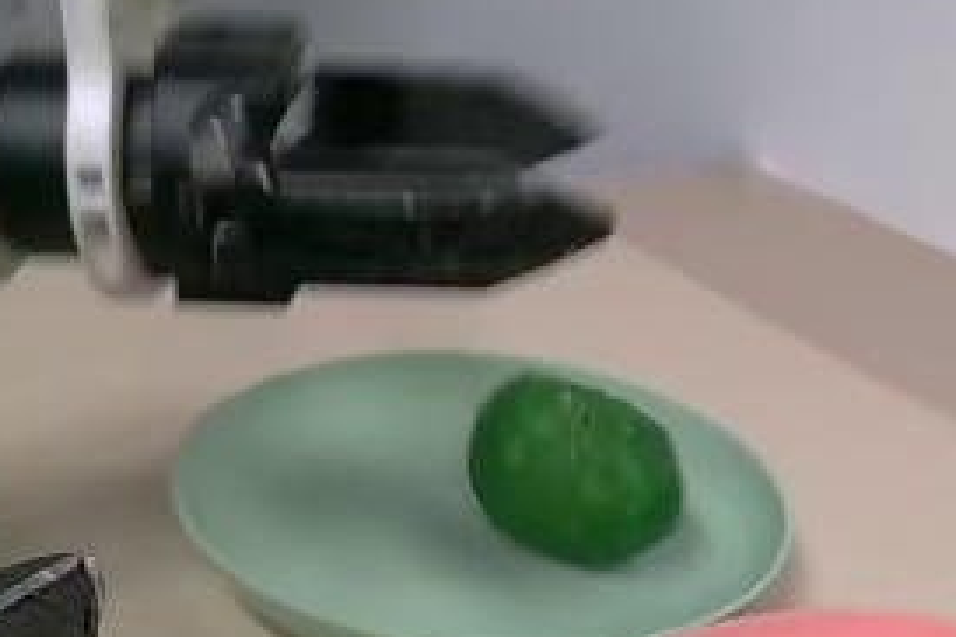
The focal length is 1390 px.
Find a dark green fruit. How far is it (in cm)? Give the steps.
Location: (572, 463)
Edges: (473, 439), (682, 509)
Span in the image = √((682 - 473)² + (509 - 439)²) = 220 px
Real span ≈ 6.9 cm
Depth = focal length × real span / span in the image = 1390 × 6.9 / 220 = 43.6 cm
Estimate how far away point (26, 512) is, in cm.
43.6
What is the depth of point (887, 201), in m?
0.78
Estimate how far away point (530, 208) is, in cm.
31.8
